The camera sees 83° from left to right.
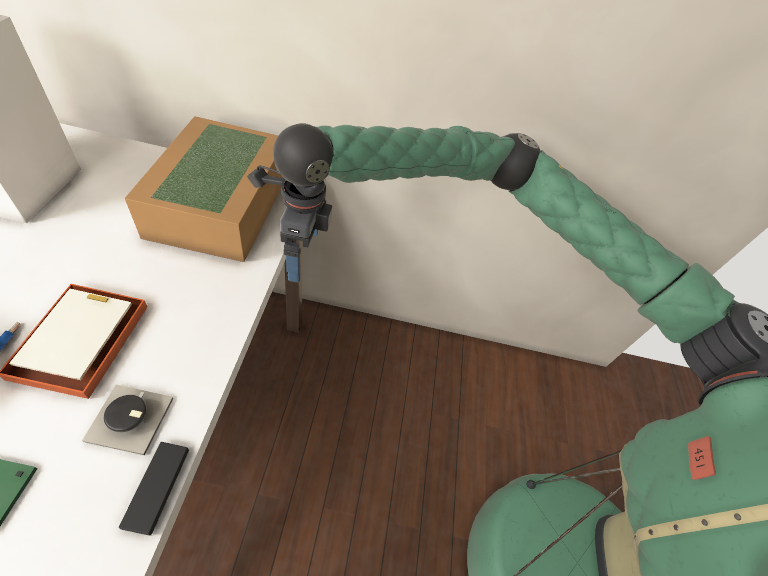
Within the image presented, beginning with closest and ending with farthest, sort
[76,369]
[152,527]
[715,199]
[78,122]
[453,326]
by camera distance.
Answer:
[152,527] < [76,369] < [715,199] < [78,122] < [453,326]

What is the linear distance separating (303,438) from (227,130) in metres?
1.048

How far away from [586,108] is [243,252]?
93.3 cm

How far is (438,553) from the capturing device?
1.405 meters

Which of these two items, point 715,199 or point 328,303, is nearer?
point 715,199

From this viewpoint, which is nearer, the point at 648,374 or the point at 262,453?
the point at 262,453

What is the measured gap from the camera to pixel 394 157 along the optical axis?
0.699m

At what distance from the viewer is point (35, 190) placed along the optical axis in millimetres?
1047

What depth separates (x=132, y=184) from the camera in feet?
3.868

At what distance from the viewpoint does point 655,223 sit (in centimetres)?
134.0

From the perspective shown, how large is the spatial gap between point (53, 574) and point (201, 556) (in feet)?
2.463

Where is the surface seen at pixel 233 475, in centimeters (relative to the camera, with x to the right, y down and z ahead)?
(-50.2, 62.5, 145.3)

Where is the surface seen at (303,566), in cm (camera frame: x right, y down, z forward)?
(-24.5, 84.9, 132.7)

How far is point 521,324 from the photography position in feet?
5.997

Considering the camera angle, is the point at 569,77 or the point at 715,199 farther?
the point at 715,199

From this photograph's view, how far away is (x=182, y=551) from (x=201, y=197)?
3.468ft

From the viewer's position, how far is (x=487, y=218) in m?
1.429

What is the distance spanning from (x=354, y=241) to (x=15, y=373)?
1037mm

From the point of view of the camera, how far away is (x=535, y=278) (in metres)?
1.606

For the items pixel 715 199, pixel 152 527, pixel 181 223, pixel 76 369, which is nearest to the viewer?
pixel 152 527

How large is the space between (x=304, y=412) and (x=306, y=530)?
0.391 m

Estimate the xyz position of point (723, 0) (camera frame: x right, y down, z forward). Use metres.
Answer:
(0.701, -0.593, 0.899)

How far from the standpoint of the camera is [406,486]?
1.516 meters
